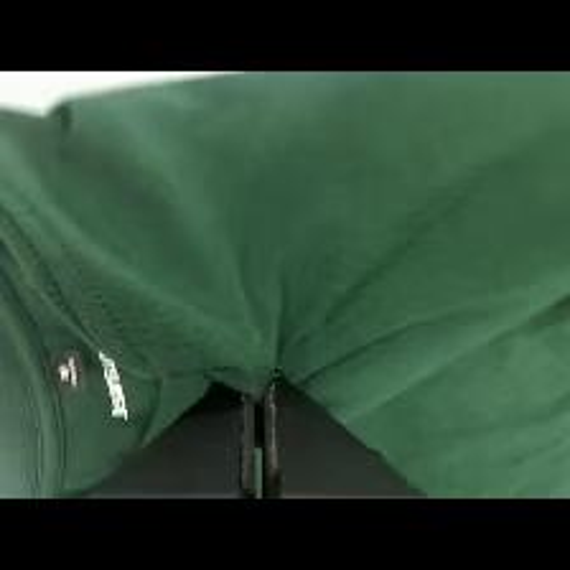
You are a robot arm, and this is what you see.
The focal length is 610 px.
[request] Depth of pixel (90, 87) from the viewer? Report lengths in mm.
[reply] 205 mm
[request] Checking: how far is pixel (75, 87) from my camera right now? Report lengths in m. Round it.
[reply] 0.20 m
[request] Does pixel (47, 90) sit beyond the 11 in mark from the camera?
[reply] no
